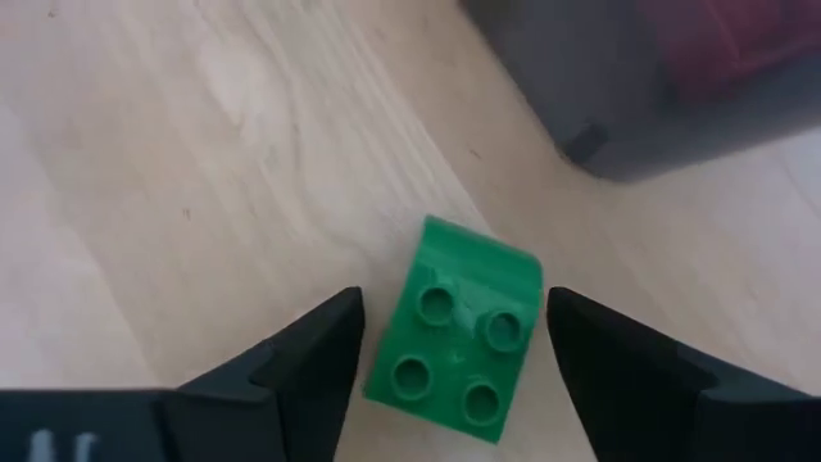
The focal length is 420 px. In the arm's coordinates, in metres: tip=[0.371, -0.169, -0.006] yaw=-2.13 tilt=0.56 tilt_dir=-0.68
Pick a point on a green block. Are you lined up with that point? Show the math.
Green block: pixel (456, 330)
Going straight down, the gripper lands at: (453, 304)
Gap right in the image ~ -0.003 m
Gap up in the image ~ -0.006 m
Image right, in the arm's axes = (cos(yaw), sin(yaw)) = (cos(-2.13), sin(-2.13)) = (-0.531, -0.848)
Image up, in the arm's axes = (-sin(yaw), cos(yaw)) = (0.848, -0.531)
Move = gap right * image right + gap up * image up = -0.003 * (-0.531, -0.848) + (-0.006) * (0.848, -0.531) = (-0.003, 0.006) m
New position = tip + move = (0.371, -0.169) + (-0.003, 0.006) = (0.368, -0.163) m
Distance to move = sqrt((-0.003)**2 + 0.006**2) = 0.007 m
Lined up (within 0.02 m)? 0.007 < 0.02, so yes
